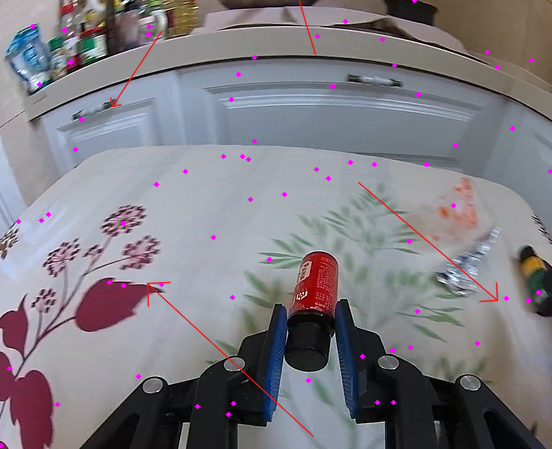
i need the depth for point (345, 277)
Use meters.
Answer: 0.191 meters
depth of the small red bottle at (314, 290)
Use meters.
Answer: 0.122 meters
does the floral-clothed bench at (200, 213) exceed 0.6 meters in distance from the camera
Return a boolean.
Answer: false
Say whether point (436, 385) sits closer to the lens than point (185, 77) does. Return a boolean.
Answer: true
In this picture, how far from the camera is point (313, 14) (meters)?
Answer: 0.466 meters
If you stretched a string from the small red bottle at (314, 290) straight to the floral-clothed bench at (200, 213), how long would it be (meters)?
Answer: 0.172 meters
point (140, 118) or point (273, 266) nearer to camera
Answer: point (273, 266)
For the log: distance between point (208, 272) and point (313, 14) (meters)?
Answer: 0.581 meters
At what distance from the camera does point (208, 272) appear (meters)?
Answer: 0.201 meters
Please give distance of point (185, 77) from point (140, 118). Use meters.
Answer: 0.127 meters
